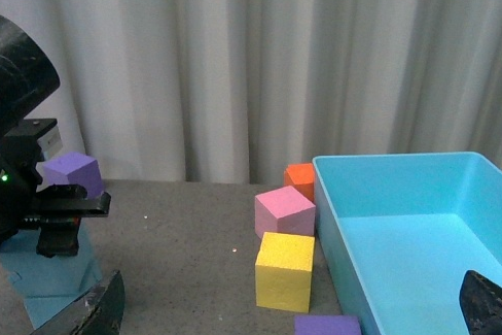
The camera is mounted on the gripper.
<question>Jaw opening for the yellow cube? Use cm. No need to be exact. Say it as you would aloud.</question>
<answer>six centimetres</answer>
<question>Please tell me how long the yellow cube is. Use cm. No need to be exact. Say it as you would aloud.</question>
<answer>eight centimetres</answer>
